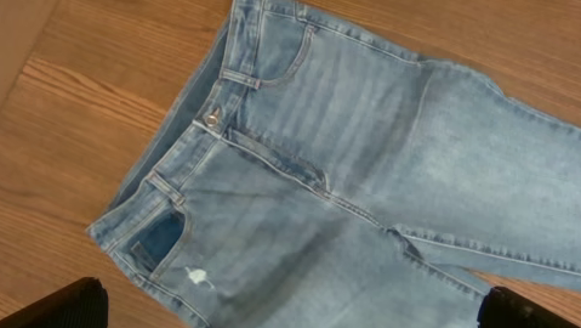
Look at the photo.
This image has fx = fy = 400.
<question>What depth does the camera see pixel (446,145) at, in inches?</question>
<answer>about 19.2 in</answer>
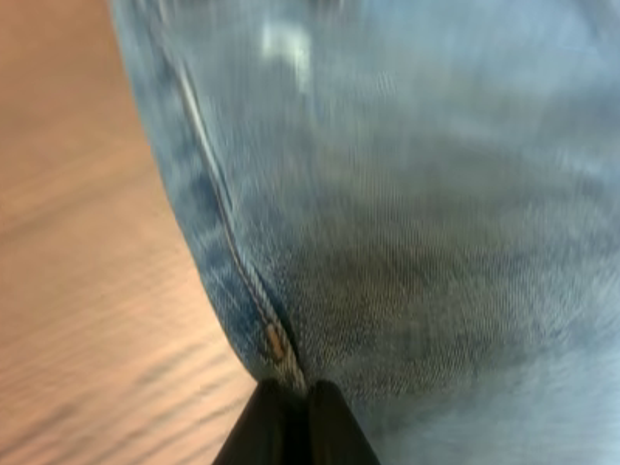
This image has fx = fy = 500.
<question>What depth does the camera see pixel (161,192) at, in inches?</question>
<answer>about 9.4 in</answer>
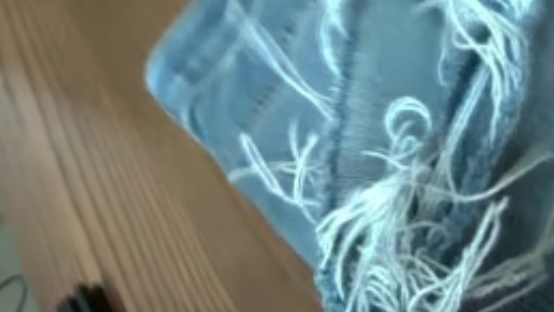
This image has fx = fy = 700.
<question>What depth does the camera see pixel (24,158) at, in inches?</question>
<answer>about 24.0 in</answer>
